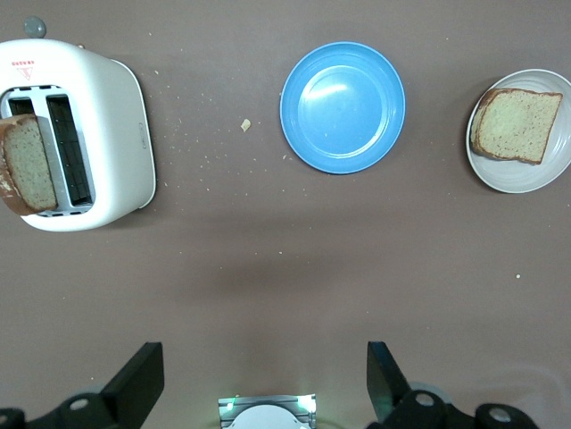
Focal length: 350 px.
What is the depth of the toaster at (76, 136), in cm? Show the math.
Real size ≈ 21.3 cm
Opposite edges: (59, 41), (94, 227)
Size in the image = sqrt((94 - 59)^2 + (227 - 41)^2) = 189 px
Distance from the camera = focal length * real size / size in the image = 350 * 21.3 / 189 = 39.4 cm
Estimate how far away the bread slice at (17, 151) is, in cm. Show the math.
Real size ≈ 10.2 cm
Opposite edges: (10, 117), (31, 212)
Size in the image = sqrt((31 - 10)^2 + (212 - 117)^2) = 97 px
Distance from the camera = focal length * real size / size in the image = 350 * 10.2 / 97 = 36.8 cm
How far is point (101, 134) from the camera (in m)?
0.407
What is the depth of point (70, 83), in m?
0.387
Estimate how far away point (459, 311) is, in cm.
66.5
